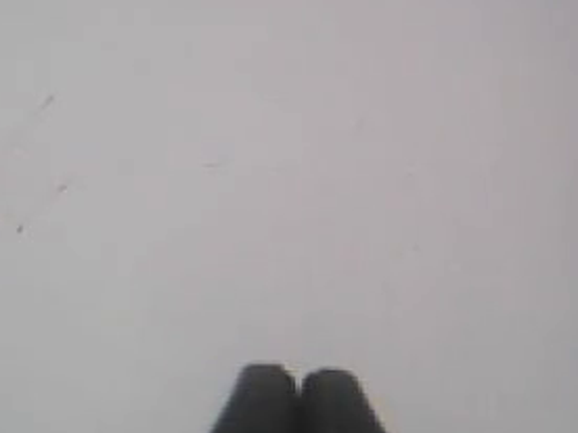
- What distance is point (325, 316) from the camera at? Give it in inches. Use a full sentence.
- In this image, the depth of point (325, 316) is roughly 13.2in.
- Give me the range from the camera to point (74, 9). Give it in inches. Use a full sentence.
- From the lens, point (74, 9) is about 19.3in away.
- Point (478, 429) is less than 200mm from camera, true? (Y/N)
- N
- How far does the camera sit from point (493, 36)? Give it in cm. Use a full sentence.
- The range from the camera to point (493, 36) is 46.3cm.
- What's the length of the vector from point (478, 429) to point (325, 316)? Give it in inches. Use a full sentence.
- Between point (478, 429) and point (325, 316), the distance is 2.4in.
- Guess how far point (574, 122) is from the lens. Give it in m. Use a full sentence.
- From where the picture was taken, point (574, 122) is about 0.411m away.
